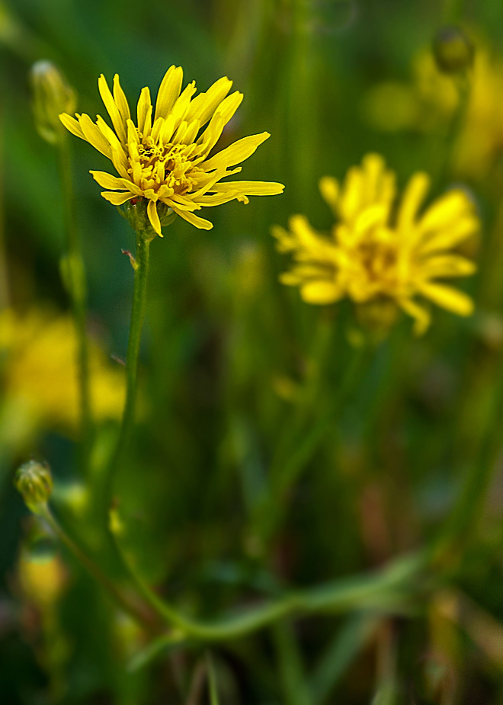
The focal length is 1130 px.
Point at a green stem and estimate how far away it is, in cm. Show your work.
Position in the image: (76, 293)
Opposite edges: (62, 133), (88, 467)
Apparent size = sqrt((88 - 62)**2 + (467 - 133)**2) = 335 px
True size ~ 4.5 cm
Distance = focal length * true size / apparent size = 1130 * 4.5 / 335 = 15.2 cm
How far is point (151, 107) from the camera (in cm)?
12.8
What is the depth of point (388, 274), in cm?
16.5
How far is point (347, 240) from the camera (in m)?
0.161
